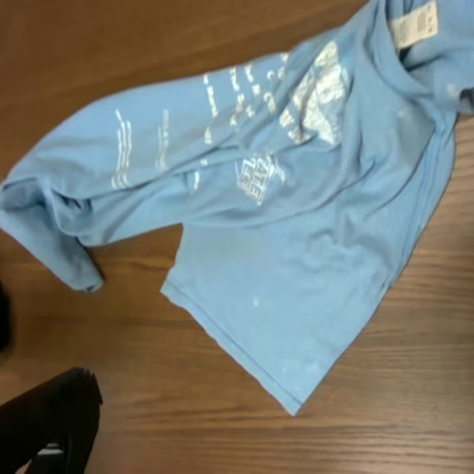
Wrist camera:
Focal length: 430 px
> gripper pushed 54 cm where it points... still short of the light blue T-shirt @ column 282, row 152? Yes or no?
No
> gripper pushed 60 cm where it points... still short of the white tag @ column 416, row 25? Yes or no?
No
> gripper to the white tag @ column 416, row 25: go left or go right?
Confirmed: right.
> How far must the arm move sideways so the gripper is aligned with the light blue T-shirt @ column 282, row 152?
That's 1.1 cm to the left.
